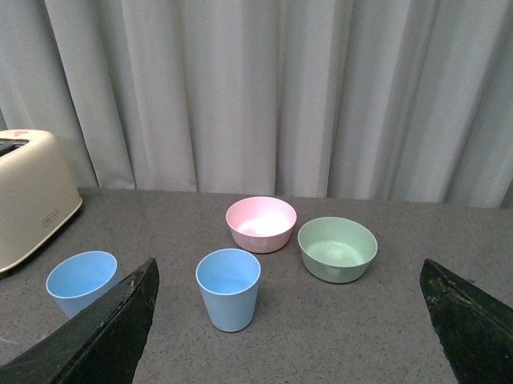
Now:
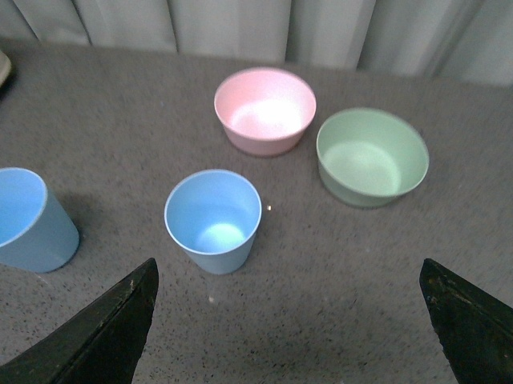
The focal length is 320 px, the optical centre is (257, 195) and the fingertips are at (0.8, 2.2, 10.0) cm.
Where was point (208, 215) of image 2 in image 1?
[222, 284]
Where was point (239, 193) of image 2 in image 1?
[245, 265]
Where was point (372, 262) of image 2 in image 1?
[348, 320]
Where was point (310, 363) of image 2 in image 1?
out of view
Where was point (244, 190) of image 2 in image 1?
[249, 263]
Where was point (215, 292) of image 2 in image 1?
[227, 346]
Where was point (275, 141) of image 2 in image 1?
[269, 237]
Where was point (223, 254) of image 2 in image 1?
[235, 296]
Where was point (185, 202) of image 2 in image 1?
[207, 271]
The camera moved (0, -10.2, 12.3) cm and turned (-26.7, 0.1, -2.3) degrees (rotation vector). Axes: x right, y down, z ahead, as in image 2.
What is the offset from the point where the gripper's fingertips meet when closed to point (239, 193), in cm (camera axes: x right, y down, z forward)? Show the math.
Same point in image 1: (245, 265)
Lens distortion: small
Corrected for the turn = (245, 265) rotated by (26.7, -0.1, 2.3) degrees = (245, 113)
Parallax in y = 113 - 193 = -80 px
Pixels from centre = 113 - 195 = -82 px
Depth = (focal length · move down - pixels from centre · move ahead) / parallax = (320 · (-10.2) - (-82) · 12.3) / (-80) = (-3264 - (-1008.6)) / (-80) = -2255.4 / (-80) = 28.2 cm
Right of the camera = (x - centre x) · depth / focal length = (239 - 257) · 28.2 / 320 = -1.6 cm
Down from the camera = (y - centre y) · depth / focal length = (193 - 195) · 28.2 / 320 = -0.2 cm
Offset = (right, down, depth) - fingertips = (-1.6, -0.2, 28.2) - (0.8, 2.2, 10.0) = (-2.4, -2.4, 18.2) cm
Between the fingers? no
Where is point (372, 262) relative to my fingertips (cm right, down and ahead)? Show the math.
Same point in image 1: (348, 320)
Lens distortion: small
Corrected for the turn = (348, 320) rotated by (26.7, -0.1, 2.3) degrees = (340, 168)
Parallax in y = 168 - 262 = -94 px
Pixels from centre = 168 - 195 = -27 px
Depth = (focal length · move down - pixels from centre · move ahead) / parallax = (320 · (-10.2) - (-27) · 12.3) / (-94) = (-3264 - (-332.1)) / (-94) = -2931.9 / (-94) = 31.2 cm
Right of the camera = (x - centre x) · depth / focal length = (372 - 257) · 31.2 / 320 = 11.2 cm
Down from the camera = (y - centre y) · depth / focal length = (262 - 195) · 31.2 / 320 = 6.5 cm
Offset = (right, down, depth) - fingertips = (11.2, 6.5, 31.2) - (0.8, 2.2, 10.0) = (10.4, 4.3, 21.2) cm
Between the fingers? no
